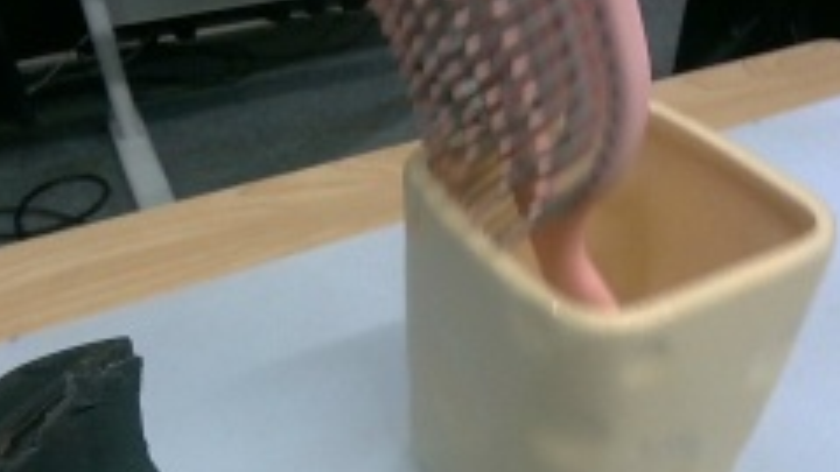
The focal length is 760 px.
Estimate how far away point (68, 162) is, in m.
1.55
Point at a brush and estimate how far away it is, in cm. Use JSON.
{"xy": [516, 43], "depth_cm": 13.4}
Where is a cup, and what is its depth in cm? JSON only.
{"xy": [610, 403], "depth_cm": 16.0}
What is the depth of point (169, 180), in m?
1.51
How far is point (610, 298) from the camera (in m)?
0.17
